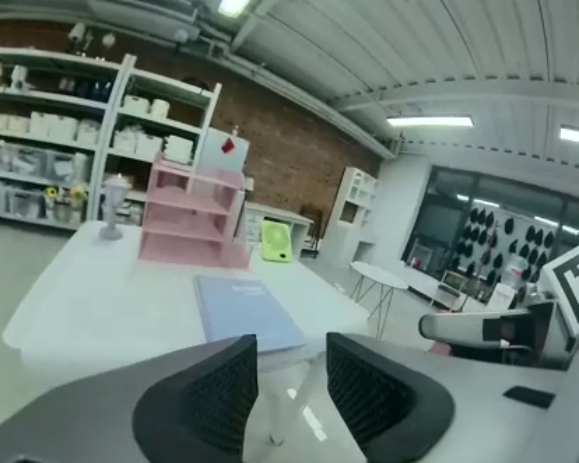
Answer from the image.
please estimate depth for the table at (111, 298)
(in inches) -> The depth is 12.6 inches.
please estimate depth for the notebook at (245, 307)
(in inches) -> The depth is 17.5 inches.
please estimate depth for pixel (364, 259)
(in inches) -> The depth is 177.6 inches.
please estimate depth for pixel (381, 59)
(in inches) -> The depth is 76.5 inches.
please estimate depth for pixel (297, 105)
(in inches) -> The depth is 124.1 inches.
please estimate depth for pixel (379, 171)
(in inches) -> The depth is 179.2 inches.
